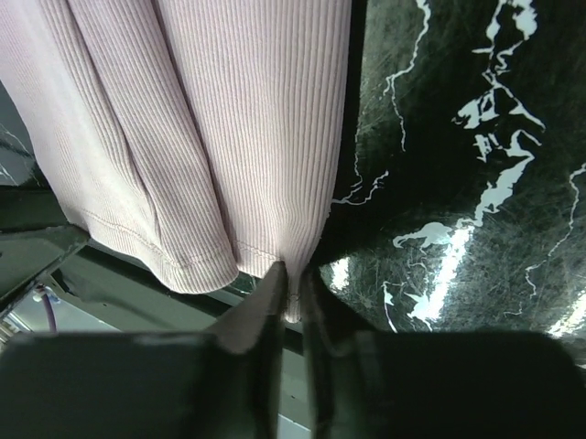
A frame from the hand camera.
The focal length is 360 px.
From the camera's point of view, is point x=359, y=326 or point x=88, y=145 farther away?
point x=88, y=145
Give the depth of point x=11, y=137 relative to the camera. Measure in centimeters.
approx. 20.4 cm
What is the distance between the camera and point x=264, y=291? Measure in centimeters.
approx. 10.8 cm
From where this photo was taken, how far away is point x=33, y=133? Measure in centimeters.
approx. 17.0 cm
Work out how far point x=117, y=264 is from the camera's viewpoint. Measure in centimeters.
approx. 26.9 cm
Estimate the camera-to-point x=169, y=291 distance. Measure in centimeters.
approx. 24.9 cm
